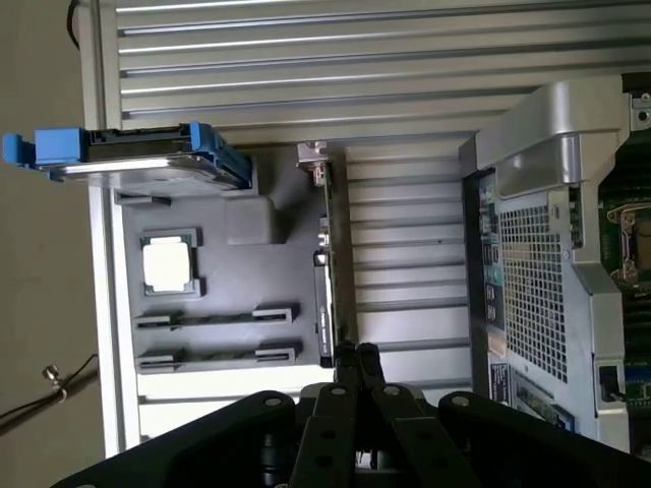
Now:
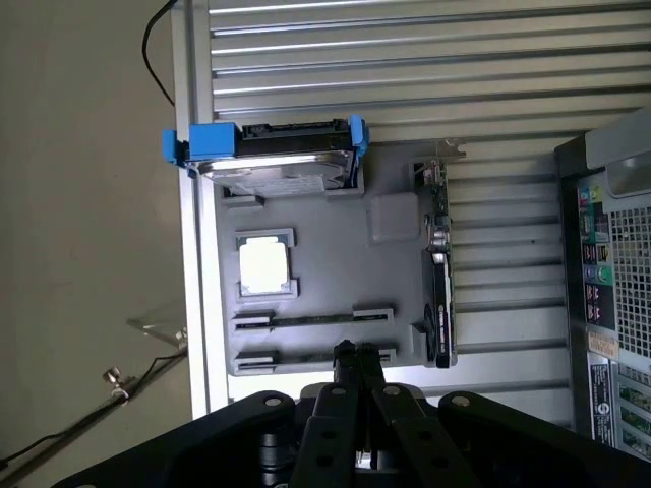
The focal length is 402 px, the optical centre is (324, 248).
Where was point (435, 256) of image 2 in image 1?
[318, 257]
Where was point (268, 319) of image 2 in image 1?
[169, 318]
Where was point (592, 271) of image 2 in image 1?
[490, 272]
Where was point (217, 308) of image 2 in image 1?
[125, 307]
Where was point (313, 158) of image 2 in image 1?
[166, 162]
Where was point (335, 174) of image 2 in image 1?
[206, 177]
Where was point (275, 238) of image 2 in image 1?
[178, 238]
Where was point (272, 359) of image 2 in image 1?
[172, 358]
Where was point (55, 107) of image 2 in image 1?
[22, 101]
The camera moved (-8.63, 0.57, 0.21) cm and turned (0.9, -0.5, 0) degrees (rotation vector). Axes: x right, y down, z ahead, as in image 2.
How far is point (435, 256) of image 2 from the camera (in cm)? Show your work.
Match in image 1: (318, 257)
Lens distortion: small
Corrected for the turn = (318, 257) rotated by (-0.9, 0.5, 0) degrees = (322, 263)
Parallax in x = 322 - 435 = -113 px
Pixels from centre = 322 - 324 = -2 px
Depth = (focal length * move right - pixels from centre * move ahead) / parallax = (402 * (-8.63) - (-2) * 0.21) / (-113) = (-3469.26 - (-0.42)) / (-113) = -3468.84 / (-113) = 30.7 cm
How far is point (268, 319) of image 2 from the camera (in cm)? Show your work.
Match in image 1: (169, 318)
Lens distortion: small
Corrected for the turn = (169, 318) rotated by (-0.9, 0.5, 0) degrees = (173, 324)
Parallax in x = 173 - 268 = -95 px
Pixels from centre = 173 - 324 = -151 px
Depth = (focal length * move right - pixels from centre * move ahead) / parallax = (402 * (-8.63) - (-151) * 0.21) / (-95) = (-3469.26 - (-31.71)) / (-95) = -3437.55 / (-95) = 36.2 cm
